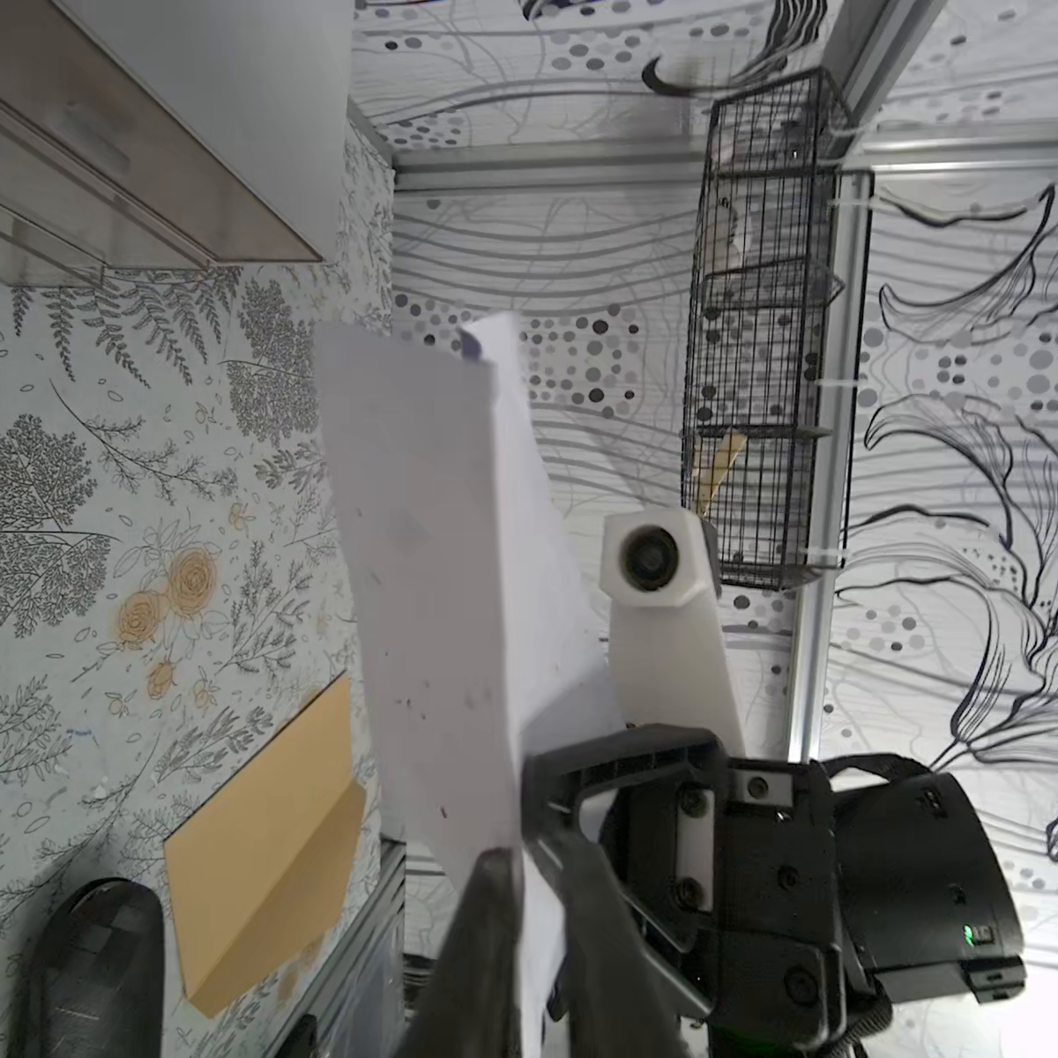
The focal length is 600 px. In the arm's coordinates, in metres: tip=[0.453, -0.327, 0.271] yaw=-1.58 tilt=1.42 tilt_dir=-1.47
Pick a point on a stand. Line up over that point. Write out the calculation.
Stand: at (38, 183)
Spot straight below the gripper: left of the picture
Error right in the picture ≈ 0.105 m
Error up in the picture ≈ 0.110 m
Picture right, in the arm's axes = (cos(yaw), sin(yaw)) = (cos(-1.58), sin(-1.58)) = (-0.009, -1.000)
Picture up, in the arm's axes = (-sin(yaw), cos(yaw)) = (1.000, -0.009)
Move = error right × picture right + error up × picture up = 0.105 × (-0.009, -1.000) + 0.110 × (1.000, -0.009) = (0.109, -0.106) m
Target = tip + move = (0.453, -0.327) + (0.109, -0.106) = (0.562, -0.433) m
Length of the move = √(0.109² + (-0.106)²) = 0.152 m
Lined up to begin with (within 0.02 m)? 0.152 ≥ 0.02, so no
